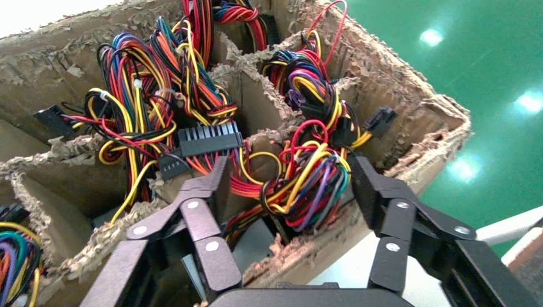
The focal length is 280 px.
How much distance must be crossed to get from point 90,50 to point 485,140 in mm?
1377

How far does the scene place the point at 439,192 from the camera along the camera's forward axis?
1.067 m

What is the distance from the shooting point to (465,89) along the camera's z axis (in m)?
1.260

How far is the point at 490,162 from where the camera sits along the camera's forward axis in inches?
43.56

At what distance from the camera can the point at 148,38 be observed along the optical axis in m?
0.252

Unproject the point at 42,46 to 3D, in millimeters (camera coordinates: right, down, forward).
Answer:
(-183, -88, 219)

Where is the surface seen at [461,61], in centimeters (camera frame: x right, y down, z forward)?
(91.4, -46.6, 134.6)

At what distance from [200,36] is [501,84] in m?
1.519

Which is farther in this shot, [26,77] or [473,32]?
[473,32]

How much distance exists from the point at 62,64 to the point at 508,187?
4.538ft

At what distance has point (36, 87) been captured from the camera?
235mm

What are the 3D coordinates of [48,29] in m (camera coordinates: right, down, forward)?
(-0.176, -0.100, 0.217)

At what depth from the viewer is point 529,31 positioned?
1414 millimetres

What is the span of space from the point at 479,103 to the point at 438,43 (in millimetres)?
395

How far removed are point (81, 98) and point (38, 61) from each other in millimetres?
41

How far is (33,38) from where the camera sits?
214 mm

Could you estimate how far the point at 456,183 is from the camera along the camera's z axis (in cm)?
108.1

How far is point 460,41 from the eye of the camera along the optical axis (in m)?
1.407

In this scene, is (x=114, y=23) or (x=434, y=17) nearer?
(x=114, y=23)

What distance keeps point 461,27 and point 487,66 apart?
0.937 ft

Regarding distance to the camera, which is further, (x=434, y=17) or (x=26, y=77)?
(x=434, y=17)
